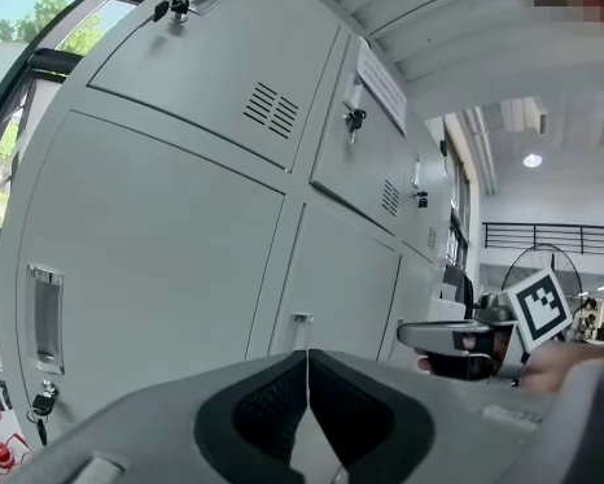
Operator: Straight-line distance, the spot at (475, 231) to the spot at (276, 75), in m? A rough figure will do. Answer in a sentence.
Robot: The spot at (475, 231) and the spot at (276, 75) sit about 6.44m from each other.
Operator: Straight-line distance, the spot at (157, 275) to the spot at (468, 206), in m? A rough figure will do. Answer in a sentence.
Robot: The spot at (157, 275) and the spot at (468, 206) sit about 6.79m from each other.
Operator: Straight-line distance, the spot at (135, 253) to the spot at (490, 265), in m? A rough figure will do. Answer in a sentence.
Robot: The spot at (135, 253) and the spot at (490, 265) sit about 7.29m from each other.
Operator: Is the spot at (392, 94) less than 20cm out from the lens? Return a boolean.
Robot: false
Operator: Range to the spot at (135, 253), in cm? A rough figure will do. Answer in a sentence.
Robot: In this image, the depth of the spot at (135, 253) is roughly 15cm.
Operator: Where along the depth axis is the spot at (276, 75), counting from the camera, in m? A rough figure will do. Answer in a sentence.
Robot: The range from the camera to the spot at (276, 75) is 0.23m.
